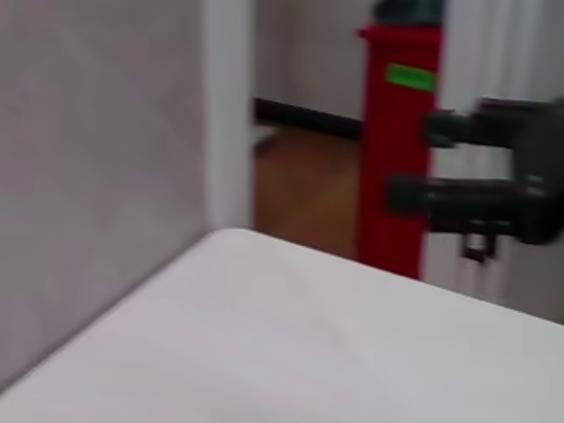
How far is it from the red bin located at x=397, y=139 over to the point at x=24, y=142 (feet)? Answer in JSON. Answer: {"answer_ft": 4.4}
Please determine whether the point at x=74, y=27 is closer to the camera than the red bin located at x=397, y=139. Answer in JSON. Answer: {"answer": true}
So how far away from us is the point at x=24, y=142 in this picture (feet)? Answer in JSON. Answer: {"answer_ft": 2.3}
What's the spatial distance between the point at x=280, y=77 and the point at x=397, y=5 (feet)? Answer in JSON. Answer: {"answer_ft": 3.3}
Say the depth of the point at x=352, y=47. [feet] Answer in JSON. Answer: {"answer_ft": 8.9}
